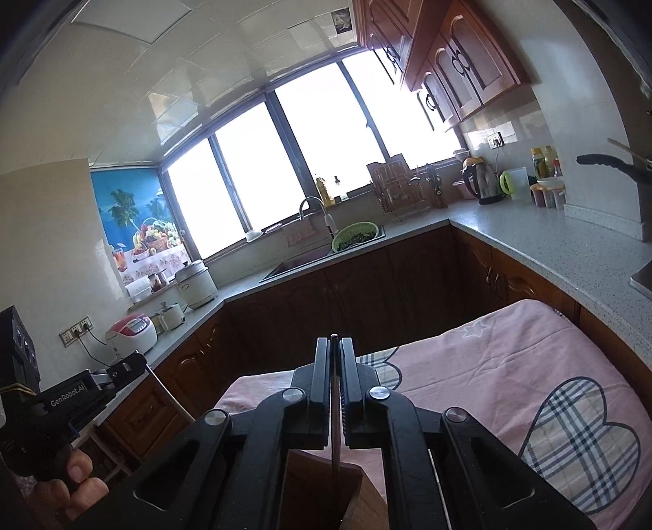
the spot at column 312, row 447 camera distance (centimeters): 6.5
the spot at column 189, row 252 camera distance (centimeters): 192.7
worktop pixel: column 530, row 241
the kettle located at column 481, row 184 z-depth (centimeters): 98.9
